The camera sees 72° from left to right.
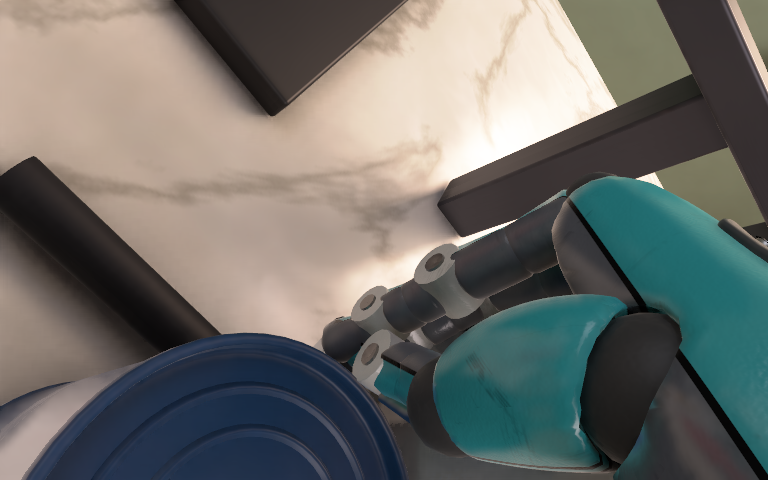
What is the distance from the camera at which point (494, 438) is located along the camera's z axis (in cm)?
6.4

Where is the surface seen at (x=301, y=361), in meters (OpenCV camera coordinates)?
(-0.015, 0.022, 0.095)

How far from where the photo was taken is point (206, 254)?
18.3 cm

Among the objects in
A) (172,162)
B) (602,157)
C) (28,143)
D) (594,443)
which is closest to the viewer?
(594,443)

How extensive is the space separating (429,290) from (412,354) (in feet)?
0.05

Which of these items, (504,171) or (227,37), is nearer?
(227,37)

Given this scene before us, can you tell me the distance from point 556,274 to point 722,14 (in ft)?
0.45

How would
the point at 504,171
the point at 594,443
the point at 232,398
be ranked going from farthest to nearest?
the point at 504,171, the point at 232,398, the point at 594,443

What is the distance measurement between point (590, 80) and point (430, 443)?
20.11 inches

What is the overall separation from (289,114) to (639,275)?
0.620 feet

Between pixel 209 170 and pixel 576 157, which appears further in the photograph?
pixel 576 157

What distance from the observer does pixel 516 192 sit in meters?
0.26

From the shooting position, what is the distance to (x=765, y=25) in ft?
4.24

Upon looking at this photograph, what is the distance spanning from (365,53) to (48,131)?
16.2 centimetres

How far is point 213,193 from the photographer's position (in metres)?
0.19

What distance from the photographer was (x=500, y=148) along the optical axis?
1.149 feet

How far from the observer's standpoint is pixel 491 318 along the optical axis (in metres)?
0.07

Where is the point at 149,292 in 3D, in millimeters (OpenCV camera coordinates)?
(-66, 15, 150)

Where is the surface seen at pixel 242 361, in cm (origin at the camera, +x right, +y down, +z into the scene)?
(-2.3, 2.0, 8.8)

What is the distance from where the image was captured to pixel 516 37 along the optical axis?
417 mm

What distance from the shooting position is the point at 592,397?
5.5cm

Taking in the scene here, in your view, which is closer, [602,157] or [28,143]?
[28,143]
